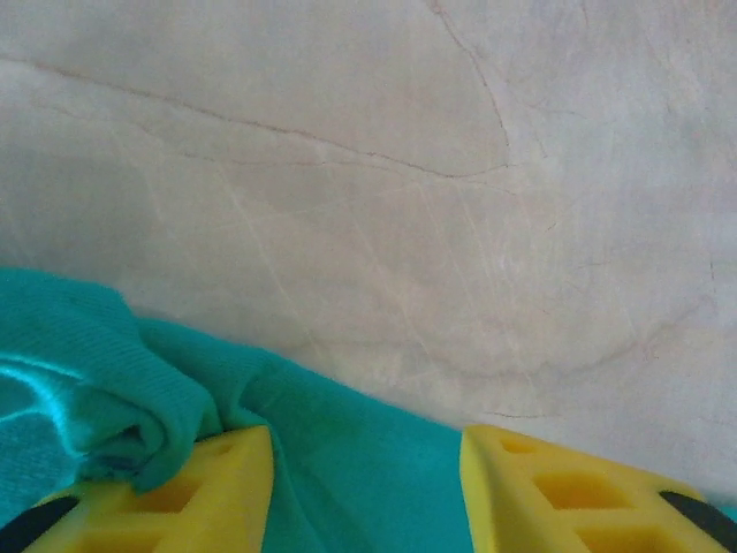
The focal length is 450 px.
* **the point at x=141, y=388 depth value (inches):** 2.7
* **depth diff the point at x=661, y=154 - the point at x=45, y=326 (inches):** 4.6
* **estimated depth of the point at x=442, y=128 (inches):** 4.5
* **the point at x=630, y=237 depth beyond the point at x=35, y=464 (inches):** 3.9
